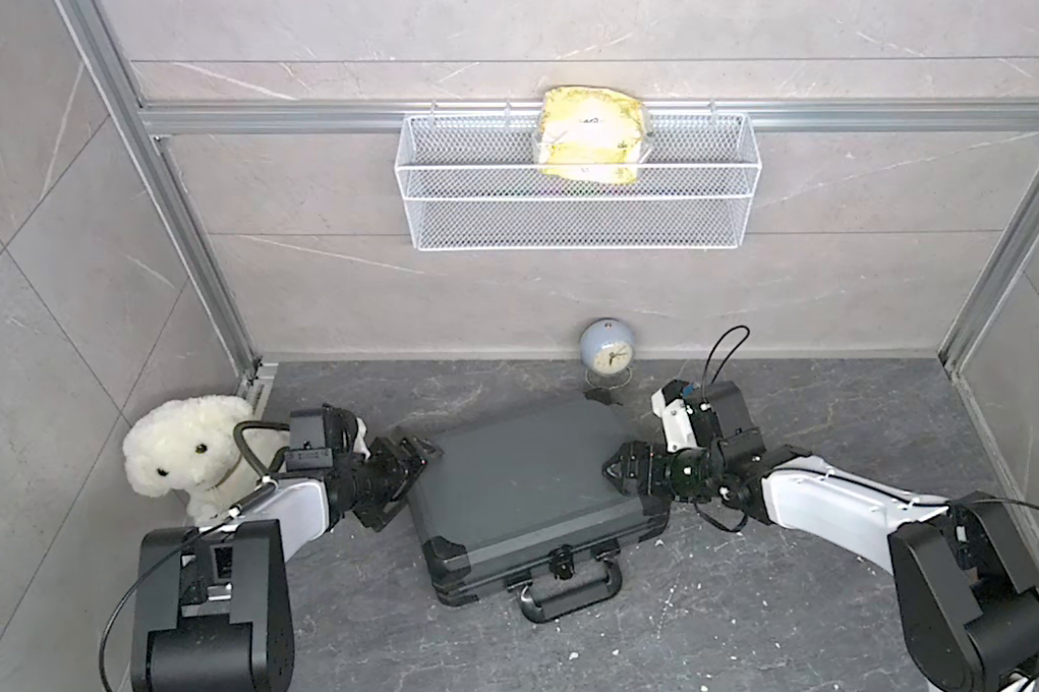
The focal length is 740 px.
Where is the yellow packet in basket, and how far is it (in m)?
(589, 135), 0.877 m
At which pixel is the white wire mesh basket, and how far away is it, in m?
(456, 187), 0.906 m
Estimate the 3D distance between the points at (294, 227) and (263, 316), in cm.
20.4
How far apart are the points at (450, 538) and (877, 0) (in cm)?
79.6
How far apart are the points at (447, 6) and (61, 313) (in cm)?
55.4
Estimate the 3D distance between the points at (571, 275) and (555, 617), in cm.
51.9
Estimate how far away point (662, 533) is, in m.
1.00
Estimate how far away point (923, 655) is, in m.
0.55
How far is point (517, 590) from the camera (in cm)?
93.2
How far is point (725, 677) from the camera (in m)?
0.90
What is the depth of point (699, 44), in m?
0.88
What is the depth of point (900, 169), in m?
1.01
